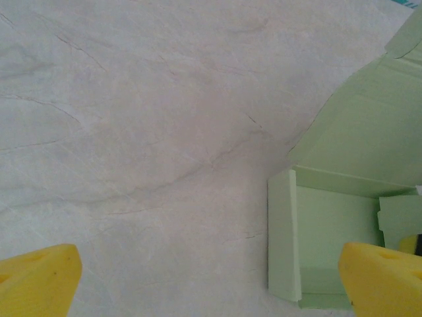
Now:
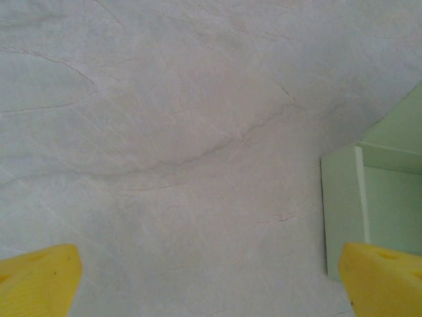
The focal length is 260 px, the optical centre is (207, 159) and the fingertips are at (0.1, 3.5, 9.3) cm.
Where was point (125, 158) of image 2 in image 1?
[105, 186]
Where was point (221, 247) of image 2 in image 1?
[192, 263]
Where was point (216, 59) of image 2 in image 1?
[188, 94]
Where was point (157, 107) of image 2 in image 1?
[134, 140]
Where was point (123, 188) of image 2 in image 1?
[103, 212]
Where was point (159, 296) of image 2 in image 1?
[135, 309]
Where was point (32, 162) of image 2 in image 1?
[23, 193]
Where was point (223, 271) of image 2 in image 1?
[193, 285]
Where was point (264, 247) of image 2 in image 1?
[232, 262]
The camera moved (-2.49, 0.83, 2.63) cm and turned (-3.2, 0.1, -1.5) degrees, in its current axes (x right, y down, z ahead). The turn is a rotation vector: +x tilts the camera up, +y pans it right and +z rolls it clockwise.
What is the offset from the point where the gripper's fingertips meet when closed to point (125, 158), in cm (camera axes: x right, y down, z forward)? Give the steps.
Match in image 1: (105, 186)
Lens distortion: small
Without the rotation = (105, 186) rotated by (3.2, -0.1, 1.5) degrees = (104, 169)
Parallax in x = 104 - 125 = -21 px
Pixels from centre = 104 - 207 = -103 px
Depth = (focal length * move right - pixels from centre * move ahead) / parallax = (260 * (-2.49) - (-103) * 2.63) / (-21) = (-647.4 - (-270.89)) / (-21) = -376.51 / (-21) = 17.9 cm
Right of the camera = (x - centre x) * depth / focal length = (125 - 207) * 17.9 / 260 = -5.6 cm
Down from the camera = (y - centre y) * depth / focal length = (158 - 159) * 17.9 / 260 = -0.1 cm
From the fingertips = (right, down, depth) - fingertips = (-5.6, -0.1, 17.9) - (0.1, 3.5, 9.3) = (-5.7, -3.6, 8.6) cm
Would the fingertips close on that exact spot? no
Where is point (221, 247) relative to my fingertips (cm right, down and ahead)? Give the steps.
Match in image 1: (192, 263)
Lens distortion: small
Without the rotation = (192, 263) rotated by (3.2, -0.1, 1.5) degrees = (189, 246)
Parallax in x = 189 - 221 = -32 px
Pixels from centre = 189 - 207 = -18 px
Depth = (focal length * move right - pixels from centre * move ahead) / parallax = (260 * (-2.49) - (-18) * 2.63) / (-32) = (-647.4 - (-47.34)) / (-32) = -600.06 / (-32) = 18.8 cm
Right of the camera = (x - centre x) * depth / focal length = (221 - 207) * 18.8 / 260 = 1.0 cm
Down from the camera = (y - centre y) * depth / focal length = (247 - 159) * 18.8 / 260 = 6.4 cm
From the fingertips = (right, down, depth) - fingertips = (1.0, 6.4, 18.8) - (0.1, 3.5, 9.3) = (0.9, 2.9, 9.5) cm
Would the fingertips close on that exact spot? no
